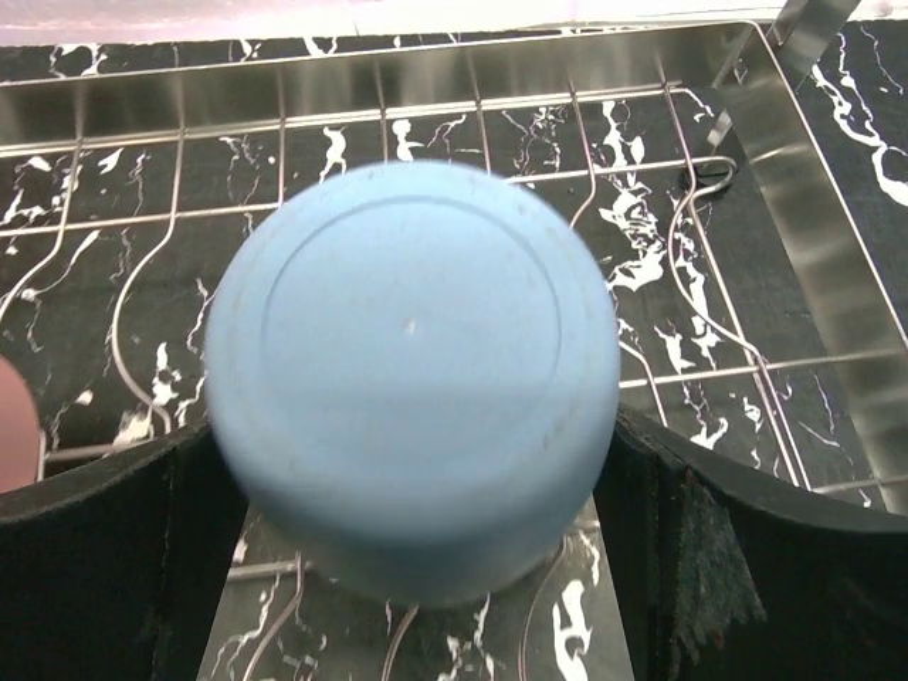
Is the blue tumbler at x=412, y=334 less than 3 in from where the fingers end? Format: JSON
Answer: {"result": true}
